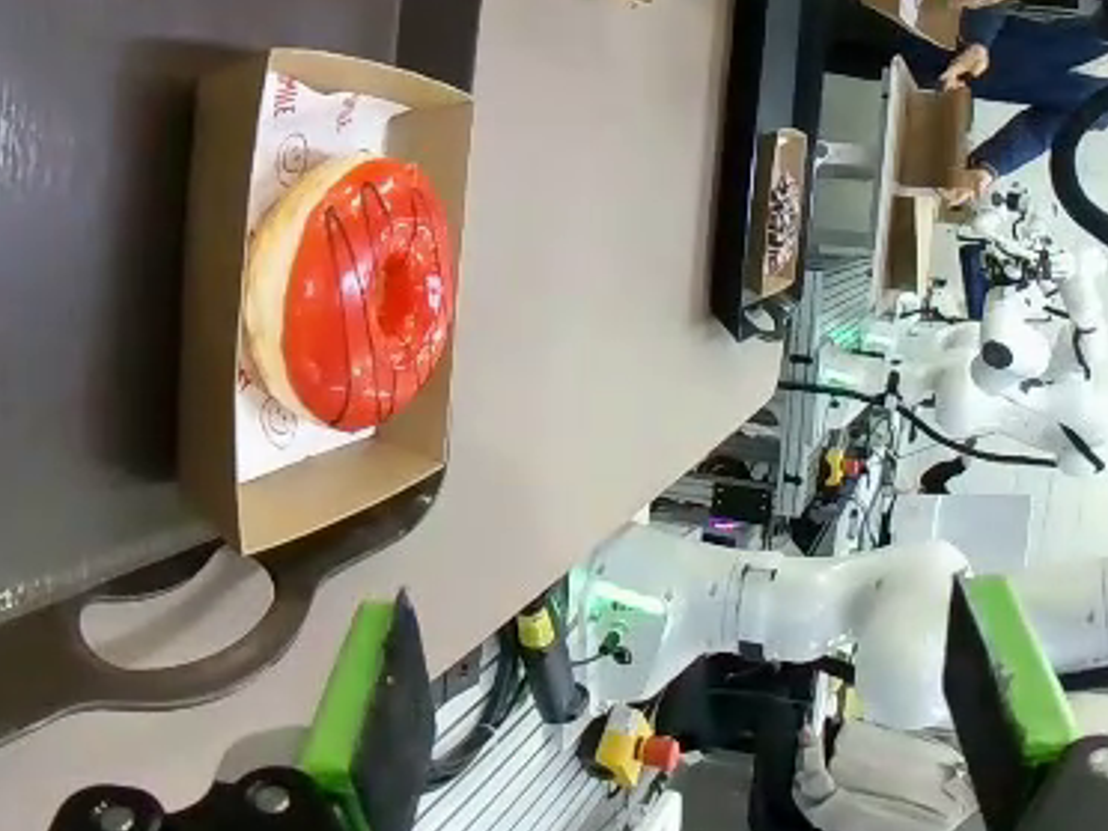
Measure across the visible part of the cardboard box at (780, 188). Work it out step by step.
Physical span ~ 15.5 cm
Edge pixels: (770, 297), (787, 128)
Span in the image = sqrt((787 - 770)**2 + (297 - 128)**2) = 170 px
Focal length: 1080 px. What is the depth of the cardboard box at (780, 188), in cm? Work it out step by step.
Depth = focal length * physical span / span in the image = 1080 * 15.5 / 170 = 98.5 cm
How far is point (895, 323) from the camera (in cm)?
301.4
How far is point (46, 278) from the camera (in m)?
0.250
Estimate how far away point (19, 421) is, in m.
0.241
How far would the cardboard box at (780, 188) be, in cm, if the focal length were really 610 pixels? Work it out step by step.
Depth = focal length * physical span / span in the image = 610 * 15.5 / 170 = 55.6 cm
